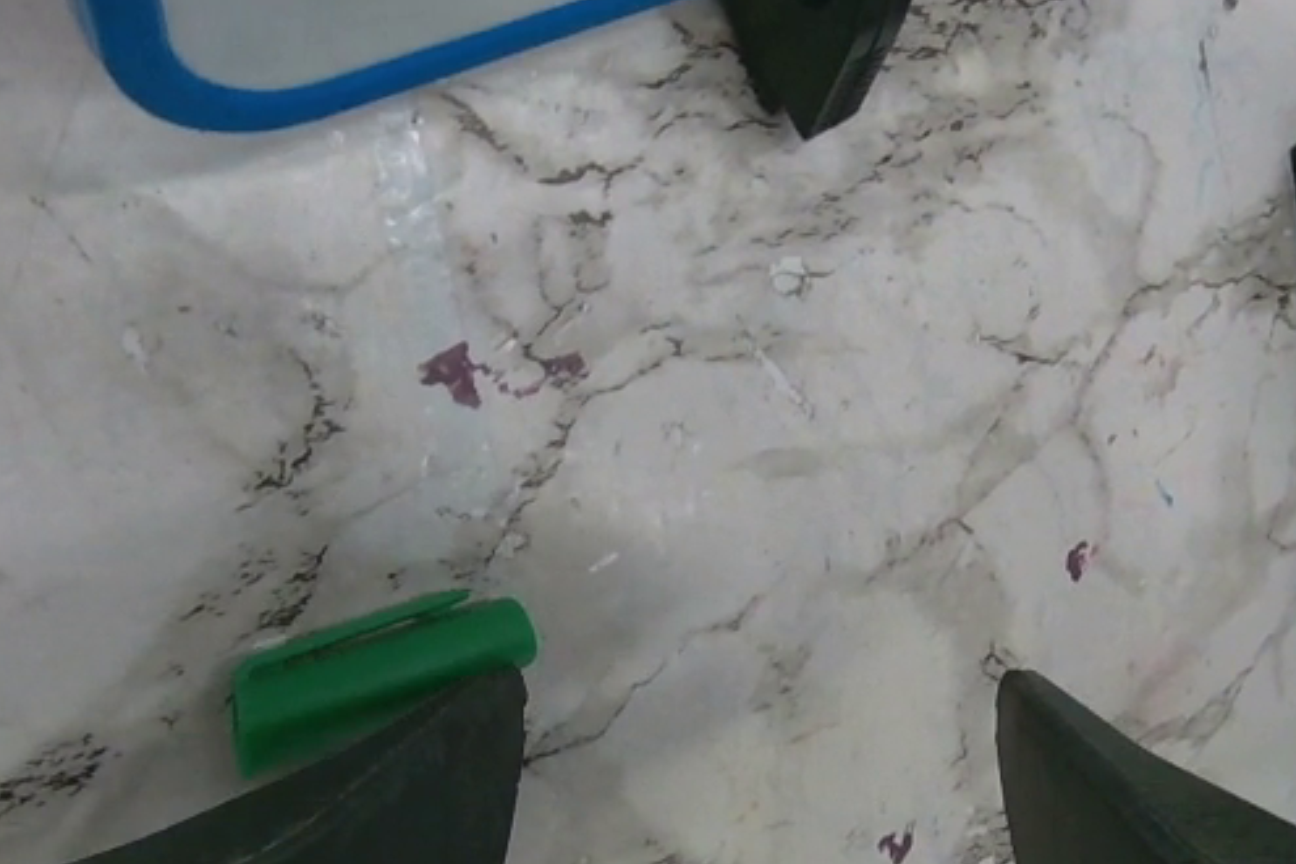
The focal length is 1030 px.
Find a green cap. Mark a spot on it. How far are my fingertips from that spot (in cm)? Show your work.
Where the fingertips would meet: pixel (757, 692), depth ≈ 14.9 cm
Green cap: pixel (320, 692), depth ≈ 13.4 cm
Ahead = object depth - fingertip depth = 13.4 - 14.9 = -1.5 cm
Right of the fingertips ≈ -5.7 cm
Down from the fingertips ≈ -0.2 cm
Total distance = √(ahead² + right² + down²) = √((-1.5)² + (-5.7)² + (-0.2)²) = 5.9 cm
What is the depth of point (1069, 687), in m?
0.25
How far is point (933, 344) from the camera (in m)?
0.20
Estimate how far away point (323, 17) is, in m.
0.10
